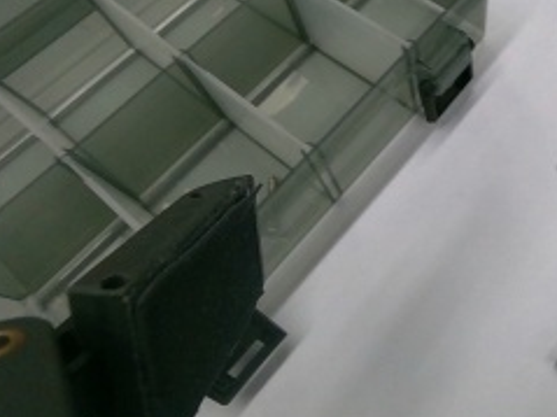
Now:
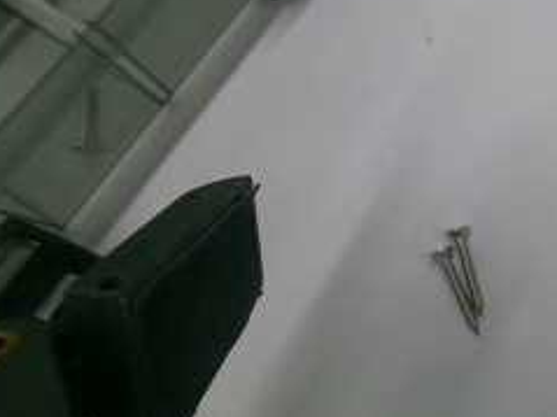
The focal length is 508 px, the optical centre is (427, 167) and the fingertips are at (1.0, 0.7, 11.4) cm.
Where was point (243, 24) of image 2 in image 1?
[401, 141]
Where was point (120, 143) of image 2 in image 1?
[297, 231]
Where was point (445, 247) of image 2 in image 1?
out of view
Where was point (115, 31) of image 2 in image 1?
[326, 151]
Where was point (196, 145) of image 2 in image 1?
[356, 239]
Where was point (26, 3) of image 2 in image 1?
[258, 121]
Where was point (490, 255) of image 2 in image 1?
out of view
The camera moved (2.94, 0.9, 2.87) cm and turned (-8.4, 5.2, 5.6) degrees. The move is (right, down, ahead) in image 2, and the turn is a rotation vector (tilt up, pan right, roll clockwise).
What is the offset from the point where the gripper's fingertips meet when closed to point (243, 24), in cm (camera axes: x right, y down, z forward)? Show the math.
Match in image 1: (401, 141)
Lens distortion: small
Corrected for the turn = (401, 141) rotated by (8.4, -5.2, -5.6) degrees = (347, 70)
Disparity in x = 347 - 243 = 104 px
Pixels from centre = 347 - 427 = -80 px
Depth = (focal length × move right - pixels from centre × move ahead) / disparity = (508 × 2.94 - (-80) × 2.87) / 104 = (1493.52 - (-229.6)) / 104 = 1723.12 / 104 = 16.6 cm
Right of the camera = (x - centre x) × depth / focal length = (243 - 427) × 16.6 / 508 = -6.0 cm
Down from the camera = (y - centre y) × depth / focal length = (24 - 167) × 16.6 / 508 = -4.7 cm
From the fingertips = (right, down, depth) - fingertips = (-6.0, -4.7, 16.6) - (1.0, 0.7, 11.4) = (-7.0, -5.4, 5.2) cm
Is that point where the fingertips would close? no
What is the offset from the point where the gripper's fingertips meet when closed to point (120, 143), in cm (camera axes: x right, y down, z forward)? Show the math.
Match in image 1: (297, 231)
Lens distortion: small
Corrected for the turn = (297, 231) rotated by (8.4, -5.2, -5.6) degrees = (252, 172)
Disparity in x = 252 - 120 = 132 px
Pixels from centre = 252 - 427 = -175 px
Depth = (focal length × move right - pixels from centre × move ahead) / disparity = (508 × 2.94 - (-175) × 2.87) / 132 = (1493.52 - (-502.25)) / 132 = 1995.77 / 132 = 15.1 cm
Right of the camera = (x - centre x) × depth / focal length = (120 - 427) × 15.1 / 508 = -9.1 cm
Down from the camera = (y - centre y) × depth / focal length = (143 - 167) × 15.1 / 508 = -0.7 cm
From the fingertips = (right, down, depth) - fingertips = (-9.1, -0.7, 15.1) - (1.0, 0.7, 11.4) = (-10.1, -1.4, 3.7) cm
Is that point where the fingertips would close? no
